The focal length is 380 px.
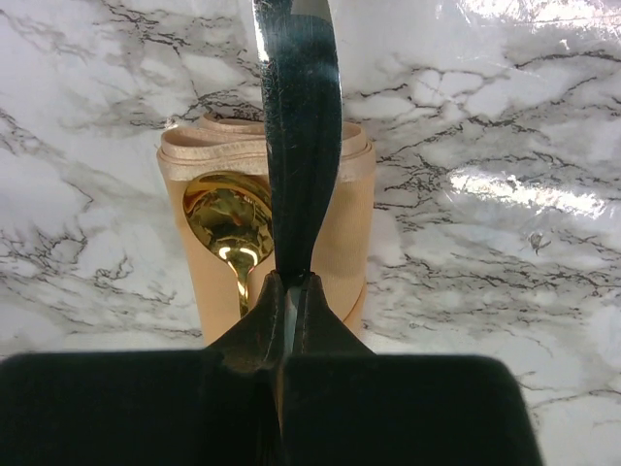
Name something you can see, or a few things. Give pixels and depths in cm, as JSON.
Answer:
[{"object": "spoon", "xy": [229, 218], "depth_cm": 15.3}, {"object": "napkin", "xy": [343, 233], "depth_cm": 15.5}, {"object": "knife", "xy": [302, 146], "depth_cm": 11.3}]

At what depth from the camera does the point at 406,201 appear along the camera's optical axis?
161 mm

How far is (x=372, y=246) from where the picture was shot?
0.175 metres

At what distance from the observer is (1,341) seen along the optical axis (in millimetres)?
269

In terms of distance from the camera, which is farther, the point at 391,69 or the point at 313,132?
the point at 391,69

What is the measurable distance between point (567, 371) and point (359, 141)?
0.532ft

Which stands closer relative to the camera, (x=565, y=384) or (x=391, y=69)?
(x=391, y=69)

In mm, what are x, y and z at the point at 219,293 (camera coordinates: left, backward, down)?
(45, -185, 28)

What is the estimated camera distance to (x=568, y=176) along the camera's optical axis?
144mm

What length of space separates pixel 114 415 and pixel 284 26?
0.308 feet

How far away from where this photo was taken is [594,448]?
21.5cm

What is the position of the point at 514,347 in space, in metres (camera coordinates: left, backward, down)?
(-0.101, -0.189, 0.056)

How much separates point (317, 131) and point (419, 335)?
0.424 ft

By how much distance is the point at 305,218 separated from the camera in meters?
0.126

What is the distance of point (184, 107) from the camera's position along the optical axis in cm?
15.7

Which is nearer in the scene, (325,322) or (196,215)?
(325,322)

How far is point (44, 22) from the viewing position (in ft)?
0.492

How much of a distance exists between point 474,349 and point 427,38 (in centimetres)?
14.8
